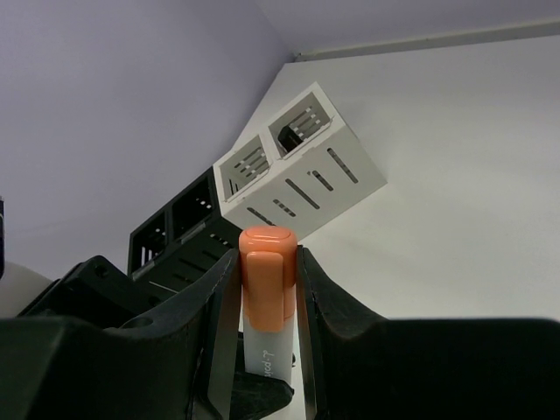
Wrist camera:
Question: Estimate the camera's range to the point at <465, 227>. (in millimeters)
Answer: approximately 377 mm

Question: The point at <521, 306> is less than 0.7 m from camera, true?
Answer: yep

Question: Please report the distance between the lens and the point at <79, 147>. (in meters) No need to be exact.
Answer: approximately 0.59 m

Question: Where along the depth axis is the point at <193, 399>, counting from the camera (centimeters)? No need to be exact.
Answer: approximately 7 cm

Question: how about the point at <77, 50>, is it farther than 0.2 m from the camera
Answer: yep

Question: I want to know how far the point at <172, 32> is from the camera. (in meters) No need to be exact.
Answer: approximately 0.64 m

